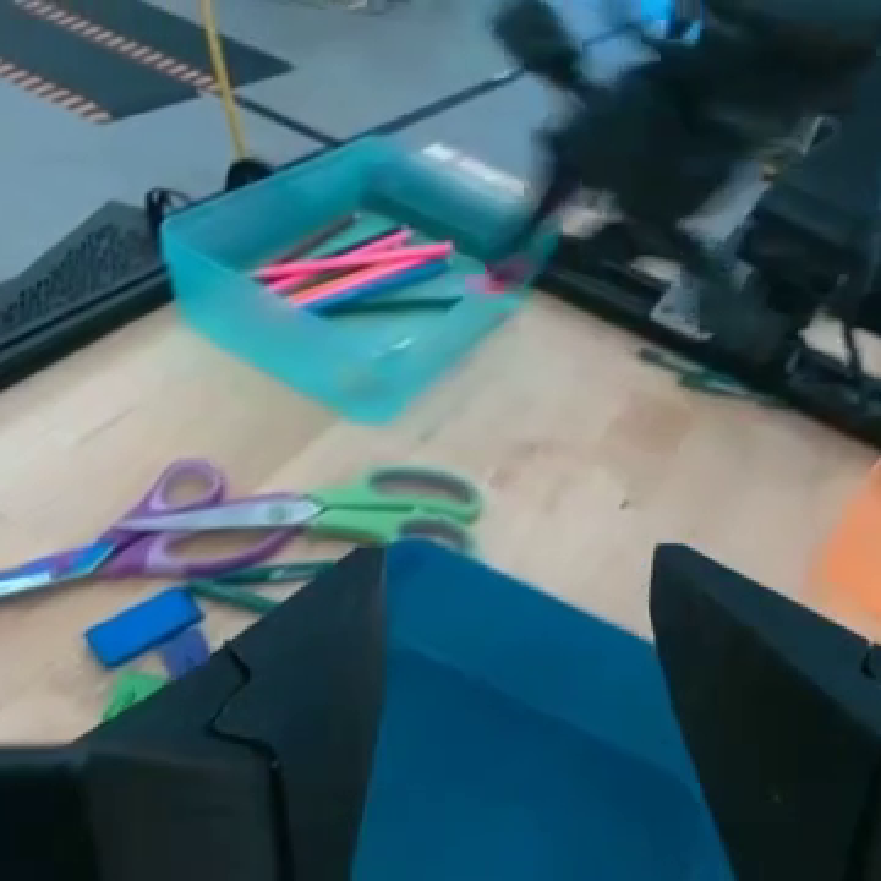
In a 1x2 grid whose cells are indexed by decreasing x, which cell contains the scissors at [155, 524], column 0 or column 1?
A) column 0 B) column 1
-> B) column 1
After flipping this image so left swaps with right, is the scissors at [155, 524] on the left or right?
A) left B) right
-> B) right
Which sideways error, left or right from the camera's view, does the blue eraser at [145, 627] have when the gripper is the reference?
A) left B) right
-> A) left
